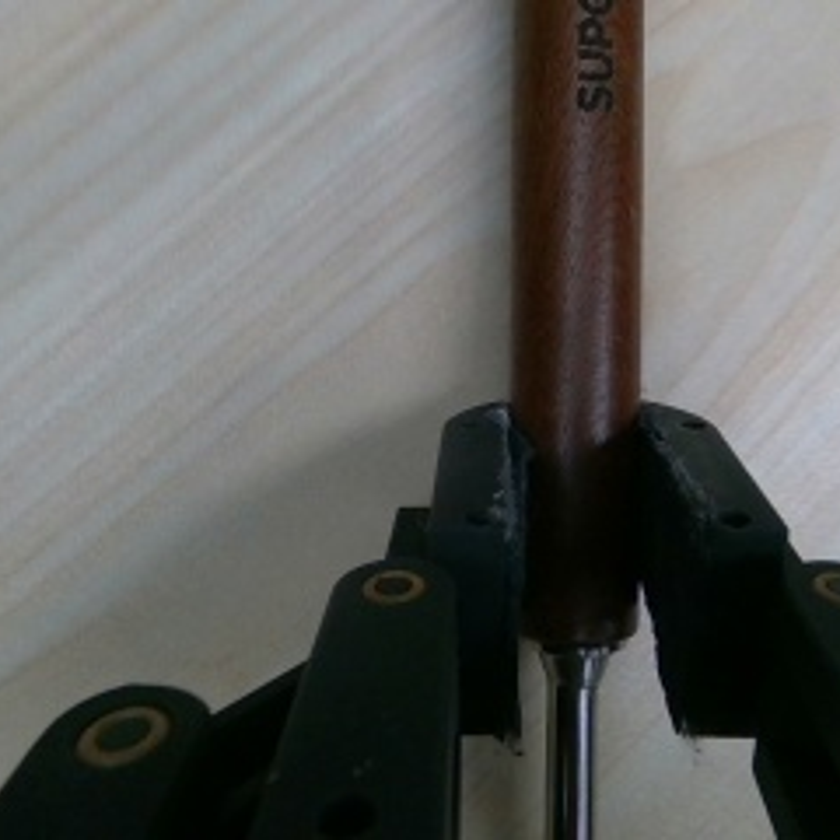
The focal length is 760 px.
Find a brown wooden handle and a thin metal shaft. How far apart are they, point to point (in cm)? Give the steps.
Brown wooden handle: pixel (575, 166), depth ≈ 8.9 cm
Thin metal shaft: pixel (572, 663), depth ≈ 9.0 cm
Offset across the image ≈ 5.9 cm
Depth offset = 9.0 - 8.9 = 0.1 cm
Straight-line distance = sqrt(offset across the image^2 + depth offset^2) = sqrt(5.9^2 + 0.1^2) = 5.9 cm
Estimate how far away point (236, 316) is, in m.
0.113
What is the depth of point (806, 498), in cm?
12.2
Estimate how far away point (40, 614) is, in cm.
10.9
